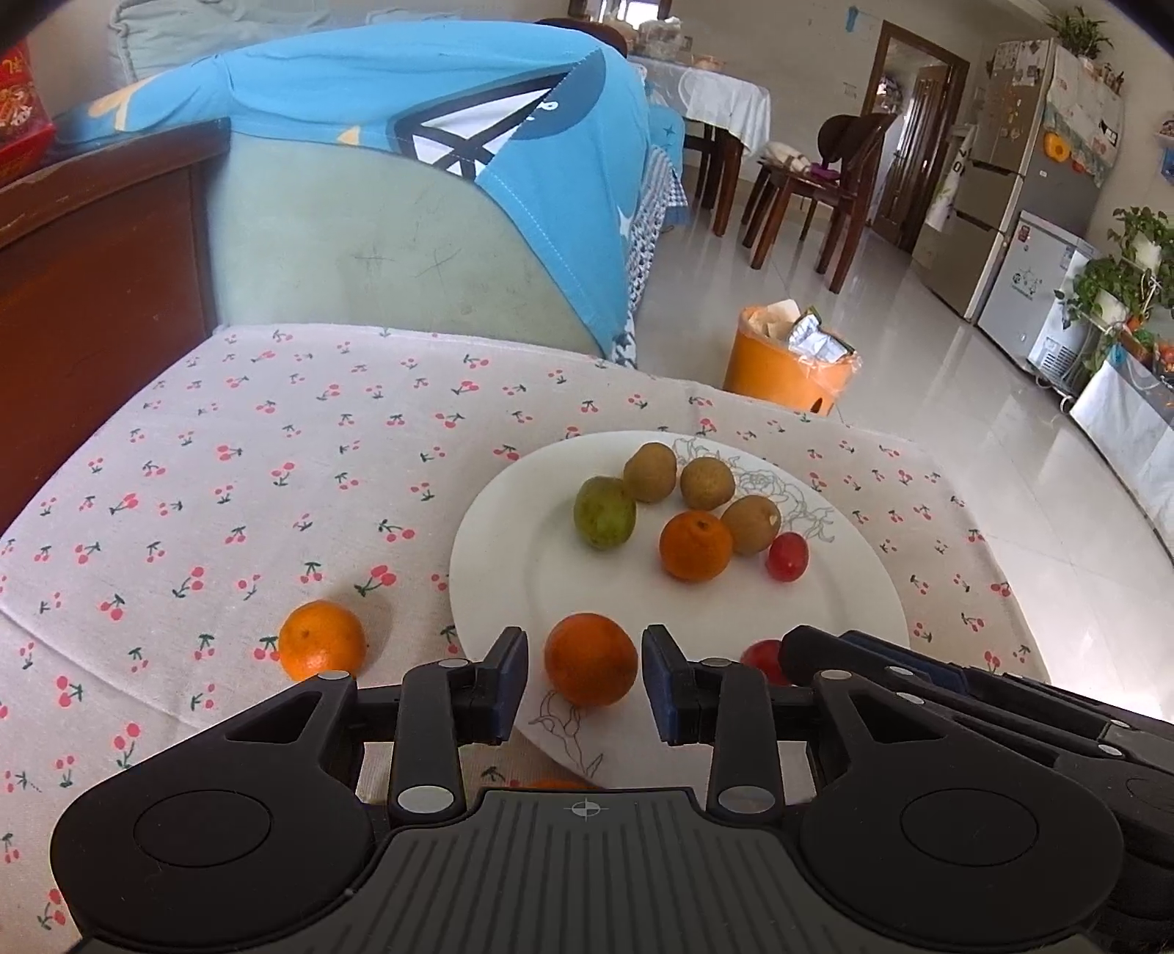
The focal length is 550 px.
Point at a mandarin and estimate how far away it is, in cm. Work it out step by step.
Location: (694, 545)
Edge pixels: (658, 547), (733, 547)
Size in pixels = 733 - 658 = 75 px
Actual size ≈ 3.3 cm
Distance from the camera = focal length × actual size / size in pixels = 550 × 3.3 / 75 = 24.2 cm
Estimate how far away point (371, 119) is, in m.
0.258
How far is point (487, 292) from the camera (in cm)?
33.7
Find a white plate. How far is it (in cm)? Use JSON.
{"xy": [513, 573], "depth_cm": 21.8}
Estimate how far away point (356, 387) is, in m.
0.313
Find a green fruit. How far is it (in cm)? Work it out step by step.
Location: (602, 511)
Edge pixels: (604, 476), (604, 550)
Size in pixels = 550 - 476 = 74 px
Actual size ≈ 3.3 cm
Distance from the camera = focal length × actual size / size in pixels = 550 × 3.3 / 74 = 24.5 cm
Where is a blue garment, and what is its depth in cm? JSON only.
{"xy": [412, 110], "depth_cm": 25.5}
